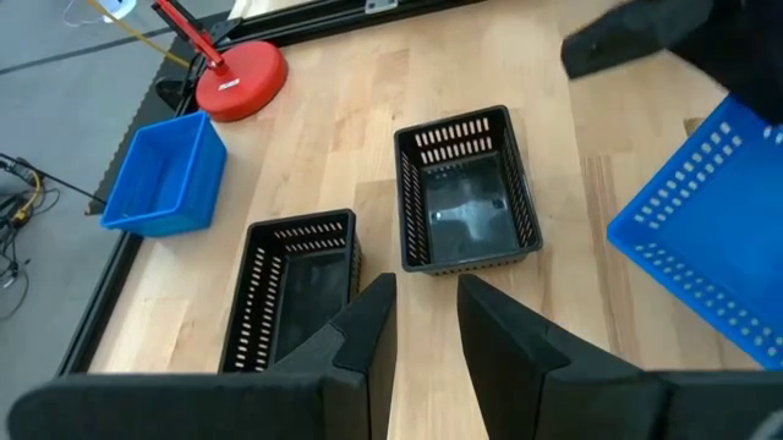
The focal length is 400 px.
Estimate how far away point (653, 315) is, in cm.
29.9
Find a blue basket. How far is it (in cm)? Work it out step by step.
Position in the image: (164, 193)
Opposite edges: (152, 236), (180, 117)
Apparent size = √((180 − 152)² + (236 − 117)²) = 122 px
Real size ≈ 15.9 cm
Depth = focal length × real size ÷ apparent size = 400 × 15.9 ÷ 122 = 52.1 cm
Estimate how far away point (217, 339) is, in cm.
40.9
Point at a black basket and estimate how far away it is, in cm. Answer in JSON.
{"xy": [469, 221], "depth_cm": 38.5}
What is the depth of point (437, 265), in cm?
31.9
